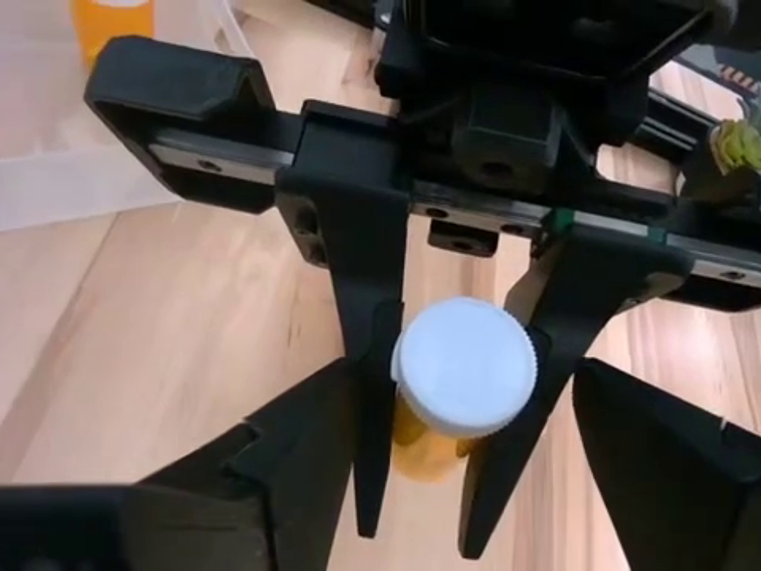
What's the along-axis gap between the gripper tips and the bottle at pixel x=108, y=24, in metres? 0.197 metres.
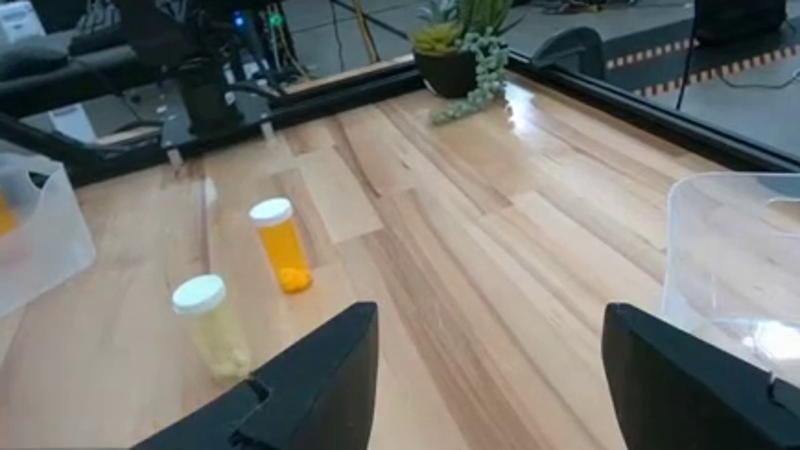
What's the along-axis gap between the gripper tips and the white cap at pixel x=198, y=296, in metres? 0.176 metres.
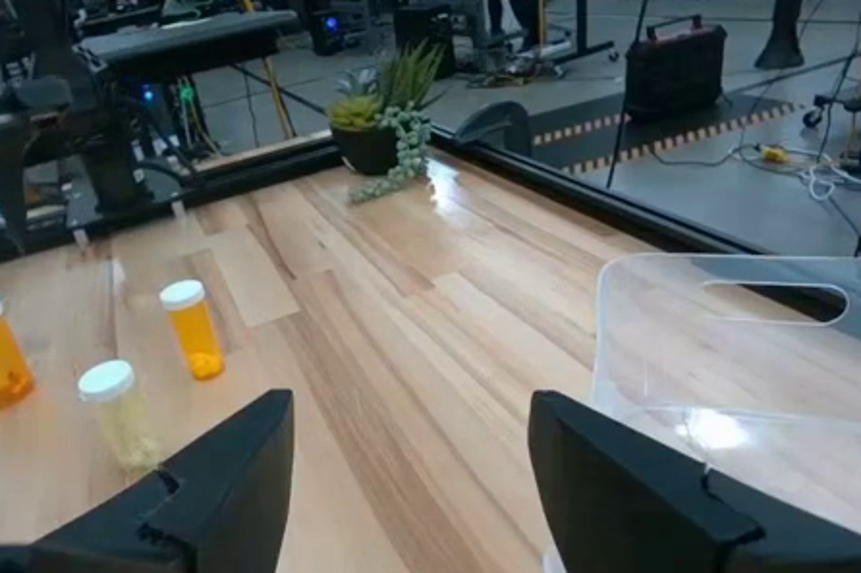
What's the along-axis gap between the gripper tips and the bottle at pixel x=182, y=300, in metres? 0.256 metres.
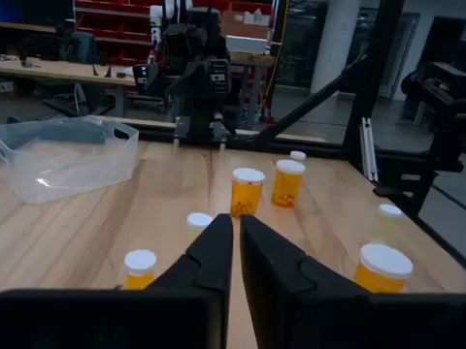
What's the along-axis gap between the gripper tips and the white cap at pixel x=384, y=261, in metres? 0.150 metres.
